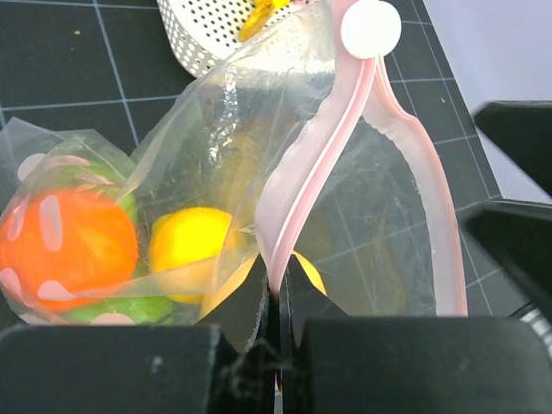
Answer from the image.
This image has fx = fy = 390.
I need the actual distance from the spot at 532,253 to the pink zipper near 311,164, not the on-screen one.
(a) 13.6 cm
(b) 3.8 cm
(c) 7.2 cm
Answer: c
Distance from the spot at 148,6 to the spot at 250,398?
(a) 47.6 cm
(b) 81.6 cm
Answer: a
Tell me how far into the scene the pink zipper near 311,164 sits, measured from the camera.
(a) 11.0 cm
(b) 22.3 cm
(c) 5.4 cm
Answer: a
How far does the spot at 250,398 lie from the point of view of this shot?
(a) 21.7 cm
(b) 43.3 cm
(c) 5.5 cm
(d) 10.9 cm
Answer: c
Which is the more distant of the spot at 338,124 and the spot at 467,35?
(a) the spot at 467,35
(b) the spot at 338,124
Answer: a
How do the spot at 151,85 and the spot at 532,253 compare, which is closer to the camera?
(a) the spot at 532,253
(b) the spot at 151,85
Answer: a
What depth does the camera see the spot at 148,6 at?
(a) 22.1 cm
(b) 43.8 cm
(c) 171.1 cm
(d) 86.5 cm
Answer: b
